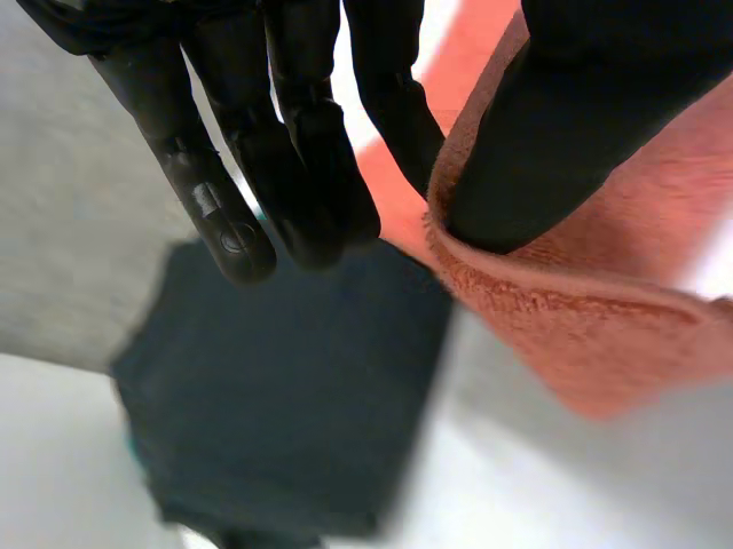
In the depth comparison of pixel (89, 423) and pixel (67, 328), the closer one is pixel (89, 423).
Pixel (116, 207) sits 0.640 meters from the camera.
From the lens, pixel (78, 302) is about 0.647 meters away.
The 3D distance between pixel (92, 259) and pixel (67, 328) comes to 0.110 meters.
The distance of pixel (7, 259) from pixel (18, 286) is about 0.040 meters.
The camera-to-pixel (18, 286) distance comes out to 0.603 meters.
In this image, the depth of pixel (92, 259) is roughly 0.642 meters.
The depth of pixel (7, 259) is 0.588 meters.
